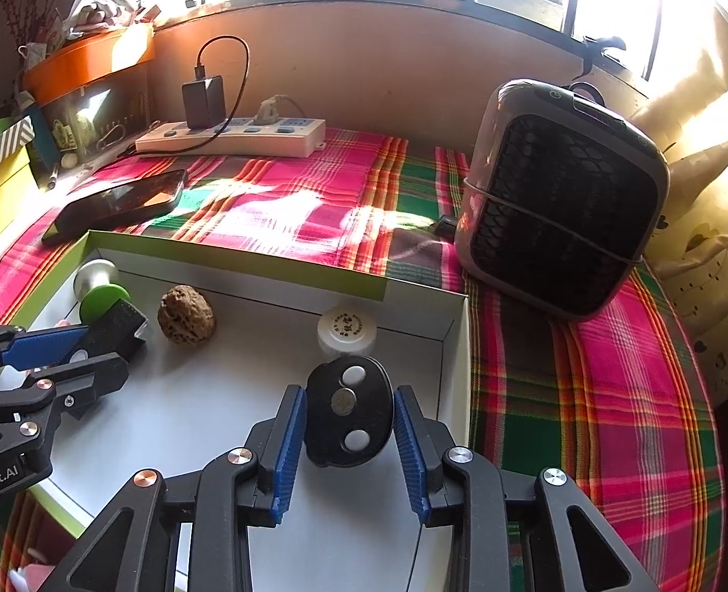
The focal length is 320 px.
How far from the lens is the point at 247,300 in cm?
17.0

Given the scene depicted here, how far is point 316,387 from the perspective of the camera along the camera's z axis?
11.6cm

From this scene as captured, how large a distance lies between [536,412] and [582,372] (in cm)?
5.2

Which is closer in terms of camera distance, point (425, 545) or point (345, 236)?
point (425, 545)

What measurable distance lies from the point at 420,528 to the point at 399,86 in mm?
470

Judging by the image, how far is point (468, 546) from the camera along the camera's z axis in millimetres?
45

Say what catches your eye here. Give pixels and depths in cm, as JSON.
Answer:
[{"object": "grey heater", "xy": [562, 199], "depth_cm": 13.9}, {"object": "black oval disc", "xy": [350, 413], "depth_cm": 11.0}]

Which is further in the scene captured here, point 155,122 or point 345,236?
point 155,122

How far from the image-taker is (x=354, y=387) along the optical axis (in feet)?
0.38

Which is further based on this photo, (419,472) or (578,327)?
(578,327)

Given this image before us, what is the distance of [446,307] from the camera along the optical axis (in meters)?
0.15

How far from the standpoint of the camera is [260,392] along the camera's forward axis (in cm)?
13.6

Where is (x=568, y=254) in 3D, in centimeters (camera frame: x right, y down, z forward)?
(11.5, -2.5, 15.3)

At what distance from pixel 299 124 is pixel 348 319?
286 mm

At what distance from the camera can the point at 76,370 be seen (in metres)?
0.09

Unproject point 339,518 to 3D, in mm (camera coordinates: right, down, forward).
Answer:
(-8, 86, 102)

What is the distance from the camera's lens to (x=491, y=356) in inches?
6.51

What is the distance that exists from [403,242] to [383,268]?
0.03 metres
